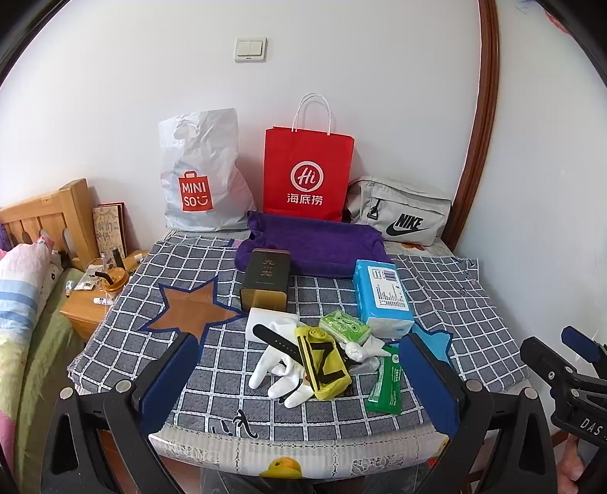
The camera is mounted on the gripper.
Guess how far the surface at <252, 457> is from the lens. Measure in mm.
201
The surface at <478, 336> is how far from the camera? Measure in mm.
395
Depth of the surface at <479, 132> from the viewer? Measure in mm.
615
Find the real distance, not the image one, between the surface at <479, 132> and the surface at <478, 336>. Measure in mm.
699
